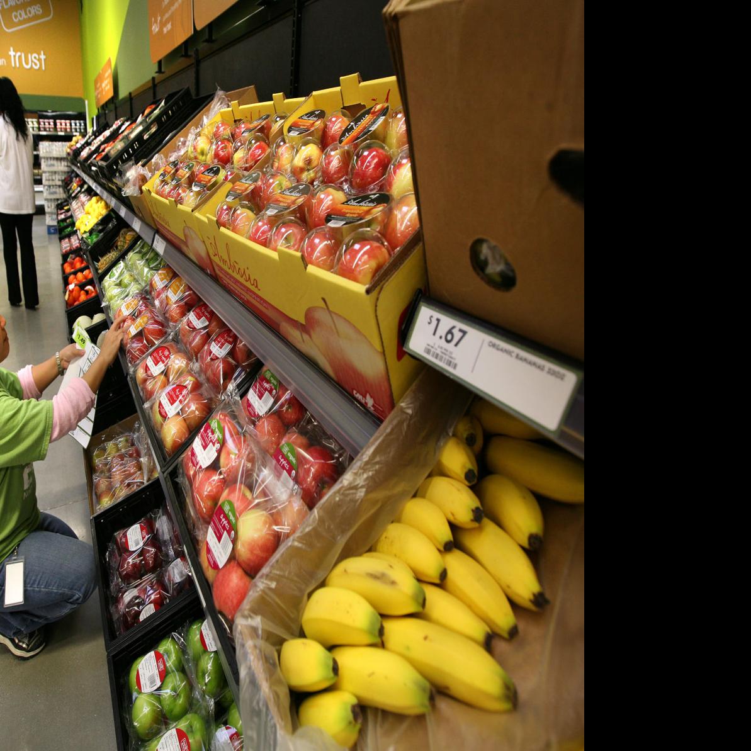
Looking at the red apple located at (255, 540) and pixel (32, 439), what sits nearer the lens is the red apple located at (255, 540).
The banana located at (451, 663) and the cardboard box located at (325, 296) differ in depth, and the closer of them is the banana.
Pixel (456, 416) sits 72.9 cm from the camera.
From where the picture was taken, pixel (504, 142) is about 48.0 cm away.
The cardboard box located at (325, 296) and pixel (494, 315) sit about 21.4 cm from each other.
